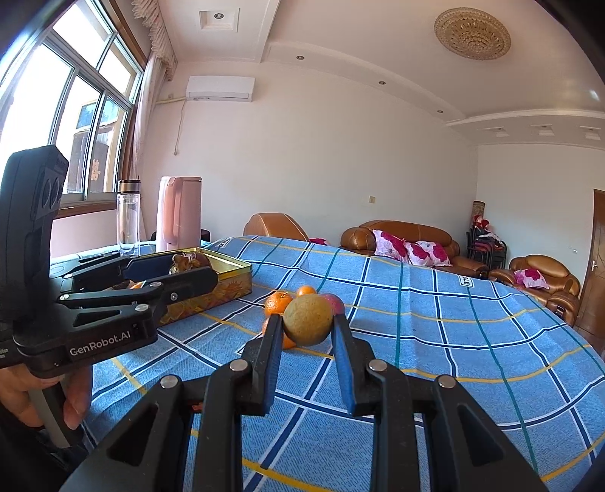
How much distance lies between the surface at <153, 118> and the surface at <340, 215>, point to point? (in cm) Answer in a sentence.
A straight line from the surface at <153, 118> to the surface at <340, 215> would be 268 cm long.
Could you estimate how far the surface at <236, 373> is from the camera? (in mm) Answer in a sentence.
Looking through the camera, the surface at <236, 373> is about 72 mm away.
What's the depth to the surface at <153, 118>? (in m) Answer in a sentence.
The distance from the camera to the surface at <153, 118> is 1.92 m.
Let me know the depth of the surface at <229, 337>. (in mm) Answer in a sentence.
The camera is separated from the surface at <229, 337> by 264 mm.
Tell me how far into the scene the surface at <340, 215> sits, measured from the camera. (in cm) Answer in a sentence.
The surface at <340, 215> appears at a camera distance of 289 cm.
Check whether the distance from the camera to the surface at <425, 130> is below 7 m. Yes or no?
Yes.
